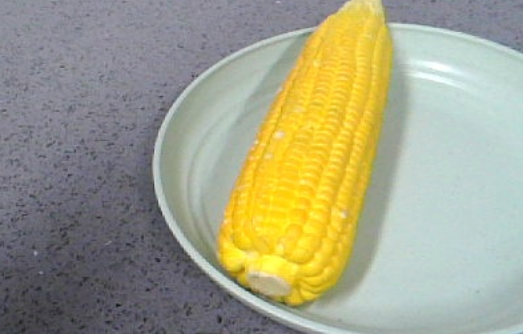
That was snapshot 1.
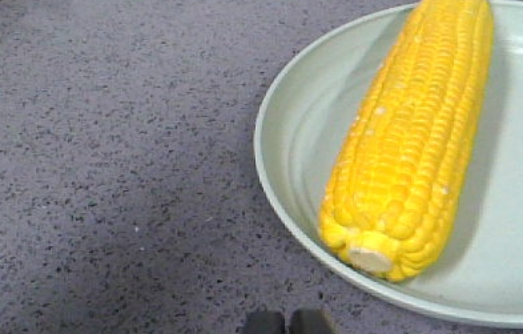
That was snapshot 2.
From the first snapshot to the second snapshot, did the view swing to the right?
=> no
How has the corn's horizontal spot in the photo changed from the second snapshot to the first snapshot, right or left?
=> left
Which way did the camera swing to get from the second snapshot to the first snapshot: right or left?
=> right
